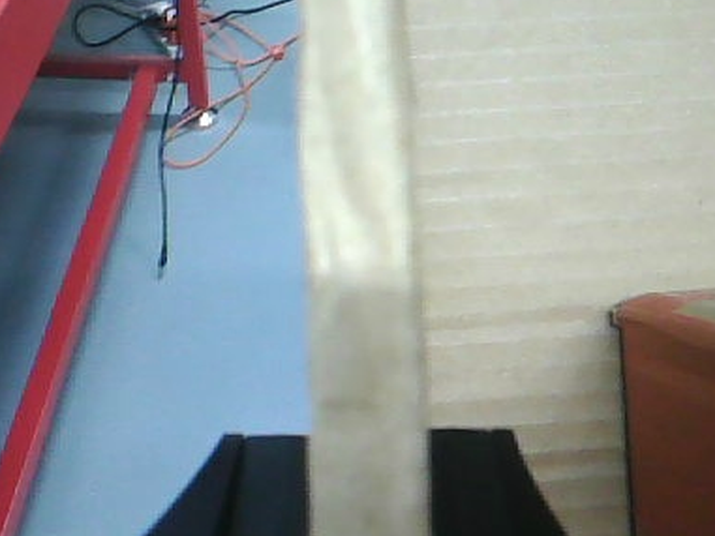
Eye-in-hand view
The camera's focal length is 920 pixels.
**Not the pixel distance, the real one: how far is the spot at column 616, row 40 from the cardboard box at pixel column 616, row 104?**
~18 mm

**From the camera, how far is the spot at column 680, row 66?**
~257 mm

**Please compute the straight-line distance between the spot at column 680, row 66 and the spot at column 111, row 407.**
~960 mm

